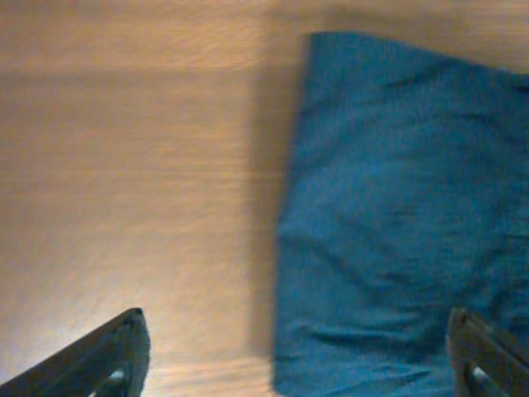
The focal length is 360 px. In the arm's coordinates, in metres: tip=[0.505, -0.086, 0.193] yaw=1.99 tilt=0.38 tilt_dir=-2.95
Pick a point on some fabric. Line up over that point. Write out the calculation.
Fabric: at (447, 153)
Spot straight below the gripper: (280, 225)
Offset right in the picture ≈ 0.116 m
Offset up in the picture ≈ 0.052 m
Picture right, in the arm's axes = (cos(yaw), sin(yaw)) = (cos(1.99), sin(1.99)) = (-0.407, 0.913)
Picture up, in the arm's axes = (-sin(yaw), cos(yaw)) = (-0.913, -0.407)
Move = offset right × picture right + offset up × picture up = 0.116 × (-0.407, 0.913) + 0.052 × (-0.913, -0.407) = (-0.095, 0.085) m
Target = tip + move = (0.505, -0.086) + (-0.095, 0.085) = (0.410, -0.001) m
Length of the move = √((-0.095)² + 0.085²) = 0.127 m
Lined up to begin with (within 0.02 m)? 0.127 ≥ 0.02, so no
